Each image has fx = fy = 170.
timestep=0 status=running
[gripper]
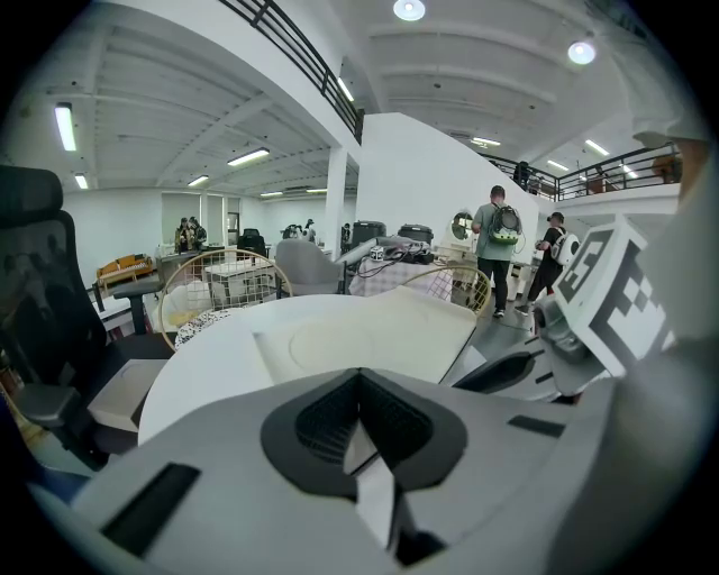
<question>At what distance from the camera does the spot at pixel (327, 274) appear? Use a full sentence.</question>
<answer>From the lens, the spot at pixel (327, 274) is about 3.4 feet away.</answer>
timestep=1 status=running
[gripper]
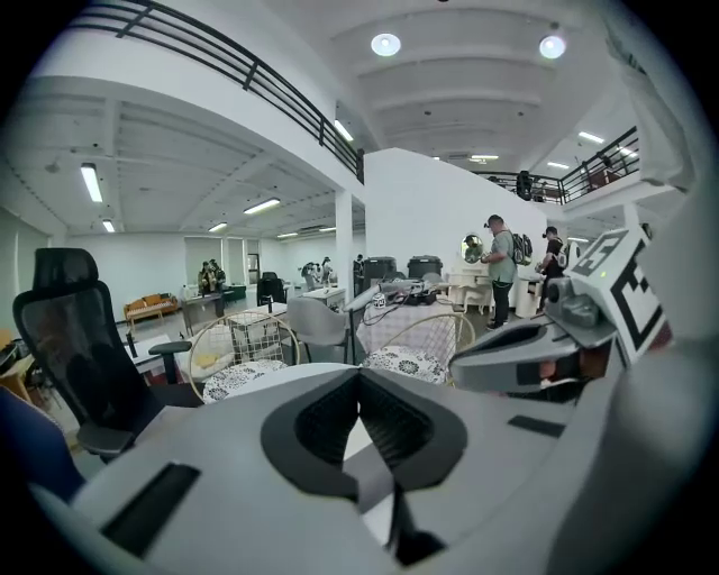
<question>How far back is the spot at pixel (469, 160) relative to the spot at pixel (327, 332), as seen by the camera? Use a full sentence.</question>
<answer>The range offset of the spot at pixel (469, 160) beyond the spot at pixel (327, 332) is 15.1 feet.</answer>
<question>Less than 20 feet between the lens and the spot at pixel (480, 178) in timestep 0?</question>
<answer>Yes.</answer>
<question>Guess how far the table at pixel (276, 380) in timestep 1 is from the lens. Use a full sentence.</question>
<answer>The distance from the camera to the table at pixel (276, 380) in timestep 1 is 1.4 feet.</answer>
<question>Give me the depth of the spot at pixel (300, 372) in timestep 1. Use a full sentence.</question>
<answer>Seen from the camera, the spot at pixel (300, 372) in timestep 1 lies at a depth of 1.6 feet.</answer>
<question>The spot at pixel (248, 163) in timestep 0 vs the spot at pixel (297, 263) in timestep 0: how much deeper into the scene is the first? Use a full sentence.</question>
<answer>The difference in camera distance, the spot at pixel (248, 163) in timestep 0 minus the spot at pixel (297, 263) in timestep 0, is 7.8 feet.</answer>
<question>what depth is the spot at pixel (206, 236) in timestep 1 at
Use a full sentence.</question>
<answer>The spot at pixel (206, 236) in timestep 1 lies at roughly 14.2 feet from the camera.</answer>
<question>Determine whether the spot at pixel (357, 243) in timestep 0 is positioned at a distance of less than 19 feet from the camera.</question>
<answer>Yes.</answer>
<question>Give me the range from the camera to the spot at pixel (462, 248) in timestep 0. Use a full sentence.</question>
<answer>The spot at pixel (462, 248) in timestep 0 sits 9.8 feet from the camera.</answer>
